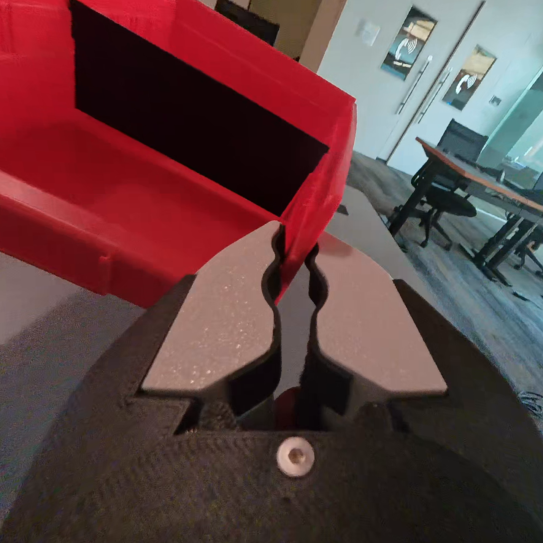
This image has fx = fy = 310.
[INFO] range to the dark grey tabletop at [9, 335]: 215 mm
[INFO] depth reading for the spot at [384, 260]: 508 mm
[INFO] distance camera to the spot at [324, 281]: 94 mm
[INFO] sensor-to-spot at [332, 227] distance: 530 mm
[INFO] measured depth of the spot at [194, 214]: 222 mm
[INFO] viewer distance to the spot at [62, 311]: 239 mm
[INFO] nearer to lens (the spot at [202, 239] / the spot at [520, 308]): The spot at [202, 239]
[INFO] 3D dist the spot at [324, 281] to the dark grey tabletop at [9, 335]: 222 mm
